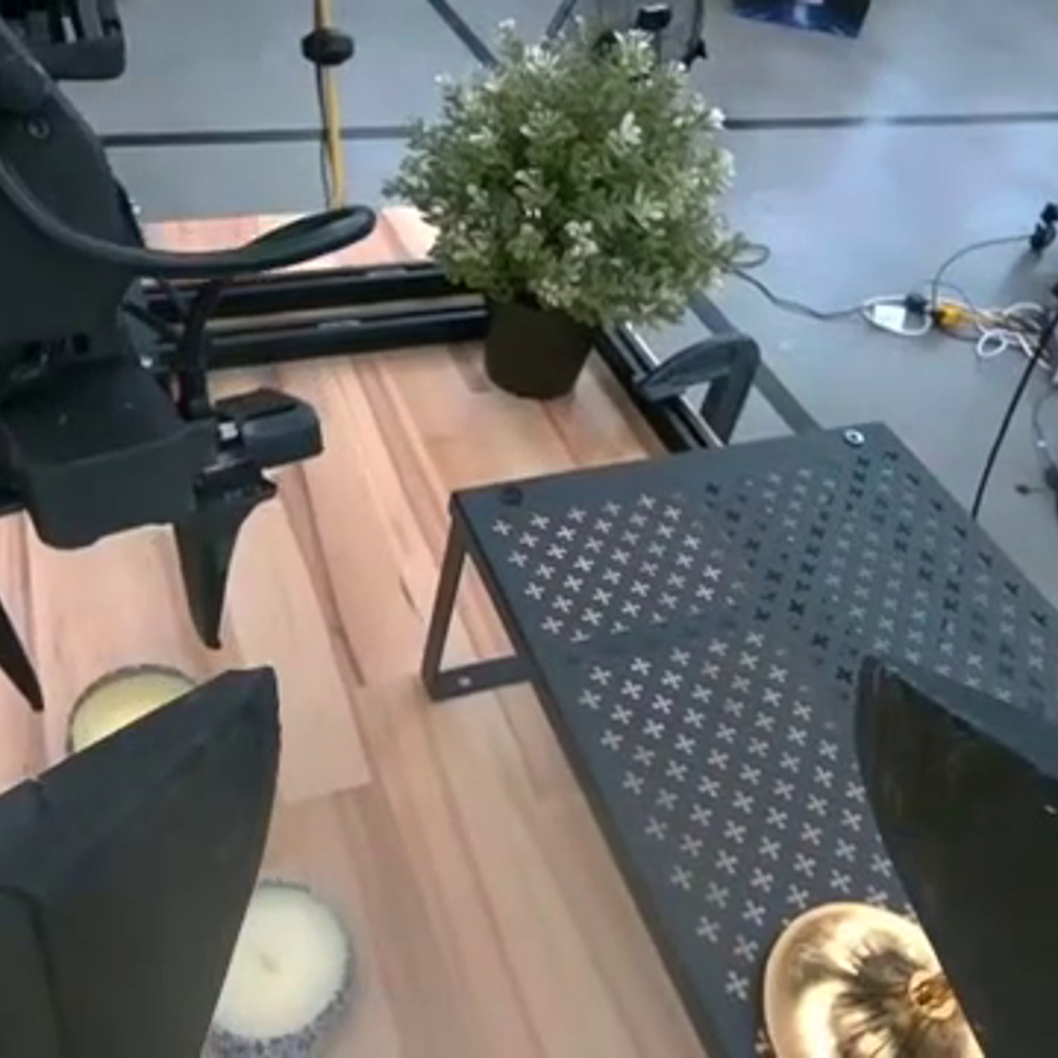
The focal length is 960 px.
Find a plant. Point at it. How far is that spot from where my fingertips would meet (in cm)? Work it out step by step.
Where the fingertips would meet: pixel (578, 696), depth ≈ 10.9 cm
Plant: pixel (568, 171), depth ≈ 50.1 cm
Ahead = object depth - fingertip depth = 50.1 - 10.9 = 39.2 cm
Right of the fingertips ≈ 3.3 cm
Down from the fingertips ≈ -20.9 cm
Straight-line distance = sqrt(ahead^2 + right^2 + down^2) = sqrt(39.2^2 + 3.3^2 + (-20.9)^2) = 44.5 cm
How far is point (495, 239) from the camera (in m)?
0.517
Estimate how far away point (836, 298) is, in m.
2.444
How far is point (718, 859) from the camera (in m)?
0.288
